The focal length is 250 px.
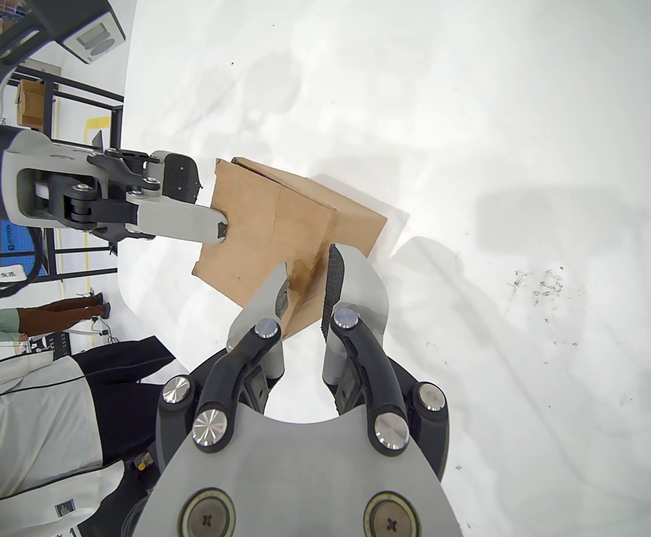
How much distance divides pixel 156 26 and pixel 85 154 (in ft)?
1.127

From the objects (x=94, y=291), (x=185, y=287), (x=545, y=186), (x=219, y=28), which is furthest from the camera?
(x=94, y=291)

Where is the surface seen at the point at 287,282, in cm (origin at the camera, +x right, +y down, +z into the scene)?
(-1.1, 0.9, 11.1)

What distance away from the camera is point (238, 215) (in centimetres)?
14.3

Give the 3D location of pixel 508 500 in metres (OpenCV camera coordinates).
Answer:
(0.137, 0.160, 0.142)

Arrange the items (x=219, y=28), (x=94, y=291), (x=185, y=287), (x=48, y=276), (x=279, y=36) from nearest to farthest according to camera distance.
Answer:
1. (x=279, y=36)
2. (x=219, y=28)
3. (x=185, y=287)
4. (x=48, y=276)
5. (x=94, y=291)

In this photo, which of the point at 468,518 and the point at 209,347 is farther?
the point at 209,347

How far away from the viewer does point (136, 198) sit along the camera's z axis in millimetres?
128

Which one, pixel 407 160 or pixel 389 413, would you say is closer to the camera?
pixel 389 413

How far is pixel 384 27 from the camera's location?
0.514 feet

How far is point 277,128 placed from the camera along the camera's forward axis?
8.65 inches

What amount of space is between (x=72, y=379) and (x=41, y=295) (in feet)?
11.491

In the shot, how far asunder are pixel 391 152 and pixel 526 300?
126 mm

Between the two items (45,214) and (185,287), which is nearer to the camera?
(45,214)

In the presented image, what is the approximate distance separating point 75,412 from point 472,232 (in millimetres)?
963

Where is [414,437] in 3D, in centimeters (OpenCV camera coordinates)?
(2.8, 4.6, 6.1)

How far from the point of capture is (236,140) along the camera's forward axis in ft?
0.826

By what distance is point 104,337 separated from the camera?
107.21 inches

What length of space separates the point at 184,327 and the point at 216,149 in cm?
25.0

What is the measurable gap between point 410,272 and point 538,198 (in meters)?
0.085

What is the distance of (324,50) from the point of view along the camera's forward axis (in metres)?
0.185

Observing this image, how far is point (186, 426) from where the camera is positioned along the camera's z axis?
2.48 inches

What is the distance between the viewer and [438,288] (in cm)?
15.9
